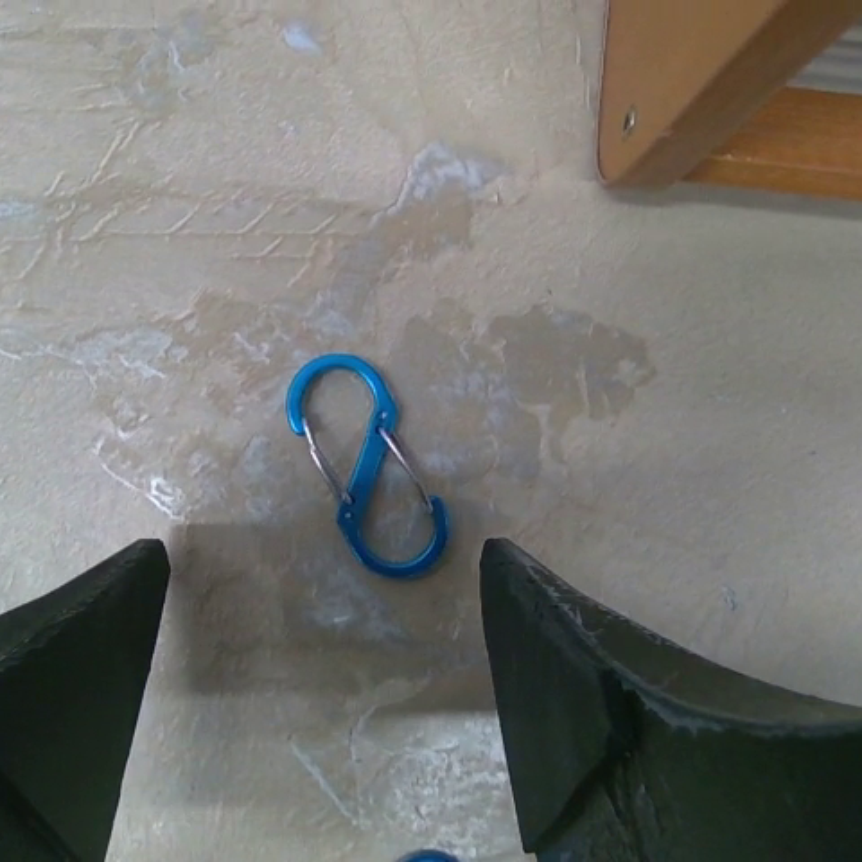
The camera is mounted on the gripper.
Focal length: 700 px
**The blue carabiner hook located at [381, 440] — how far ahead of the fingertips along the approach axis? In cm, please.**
2.2 cm

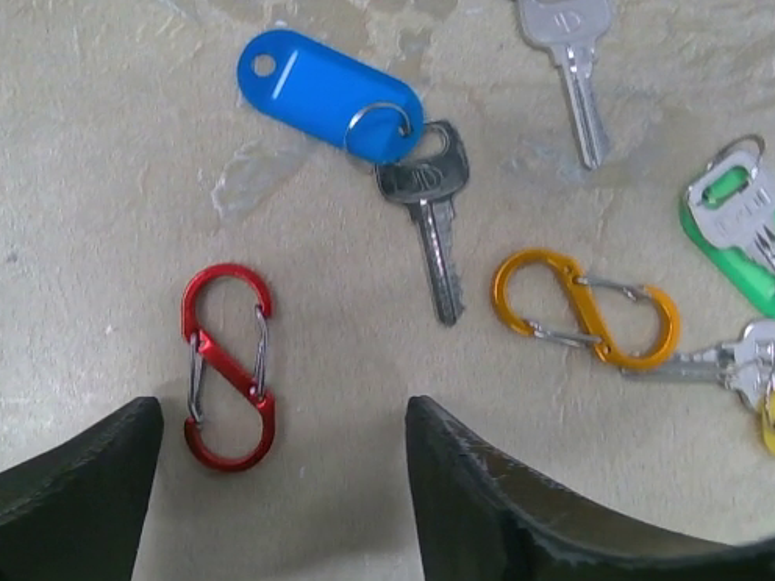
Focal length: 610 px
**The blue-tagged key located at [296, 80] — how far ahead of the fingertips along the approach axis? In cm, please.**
6.2 cm

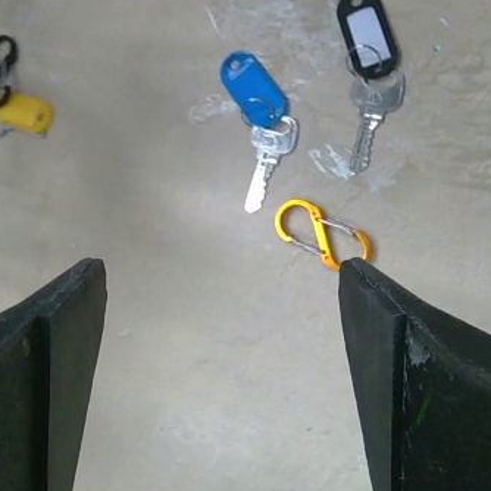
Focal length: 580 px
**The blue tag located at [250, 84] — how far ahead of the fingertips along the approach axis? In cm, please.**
16.1 cm

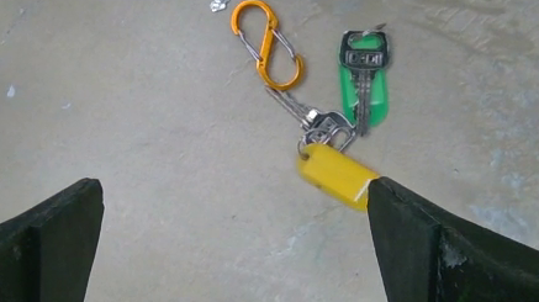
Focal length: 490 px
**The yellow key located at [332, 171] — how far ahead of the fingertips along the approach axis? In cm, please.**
6.0 cm

